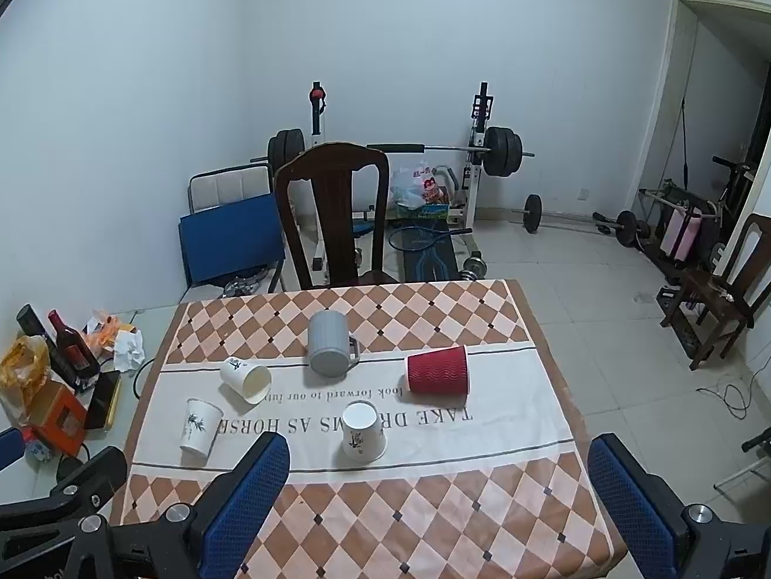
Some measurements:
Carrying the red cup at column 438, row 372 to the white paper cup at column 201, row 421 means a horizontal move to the left in the frame.
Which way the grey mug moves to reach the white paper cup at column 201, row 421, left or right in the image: left.
